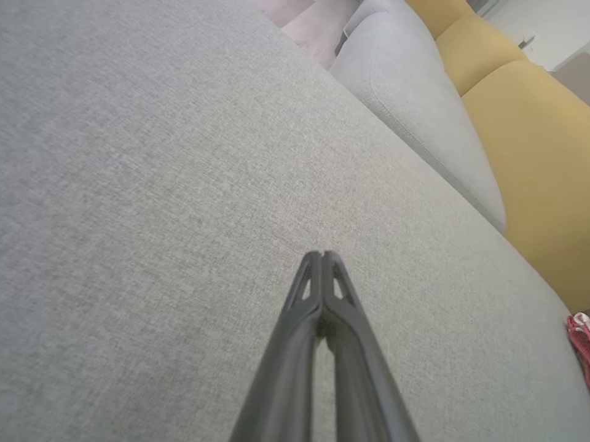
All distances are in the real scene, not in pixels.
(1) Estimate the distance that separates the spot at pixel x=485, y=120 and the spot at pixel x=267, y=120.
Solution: 1321 mm.
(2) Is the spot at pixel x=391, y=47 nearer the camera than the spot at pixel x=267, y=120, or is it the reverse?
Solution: The spot at pixel x=267, y=120.
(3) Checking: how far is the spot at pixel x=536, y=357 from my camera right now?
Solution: 306 mm.
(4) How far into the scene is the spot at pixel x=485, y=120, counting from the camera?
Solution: 1209 mm.
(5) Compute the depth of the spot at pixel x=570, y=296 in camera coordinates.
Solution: 727 mm.
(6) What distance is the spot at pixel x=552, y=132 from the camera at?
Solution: 873 mm.
